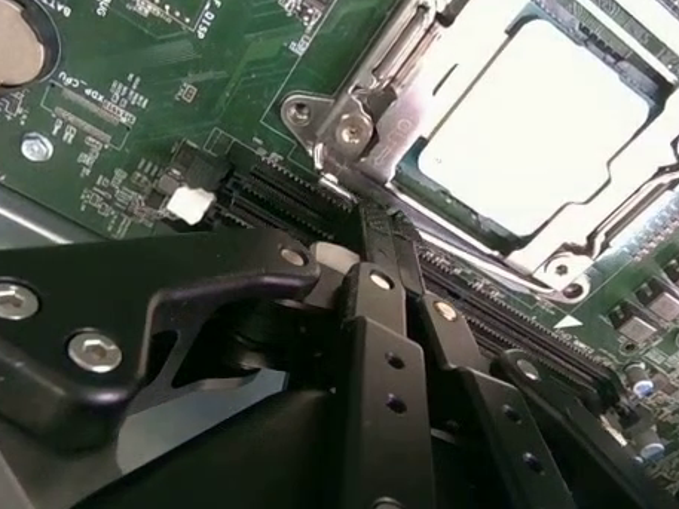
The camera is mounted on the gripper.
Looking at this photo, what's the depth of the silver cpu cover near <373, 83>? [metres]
approximately 0.14 m

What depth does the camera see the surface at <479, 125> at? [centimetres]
approximately 14 cm

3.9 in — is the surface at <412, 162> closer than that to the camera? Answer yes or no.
no

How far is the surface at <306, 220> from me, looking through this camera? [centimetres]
approximately 16 cm

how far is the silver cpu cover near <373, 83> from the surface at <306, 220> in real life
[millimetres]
approximately 43 mm

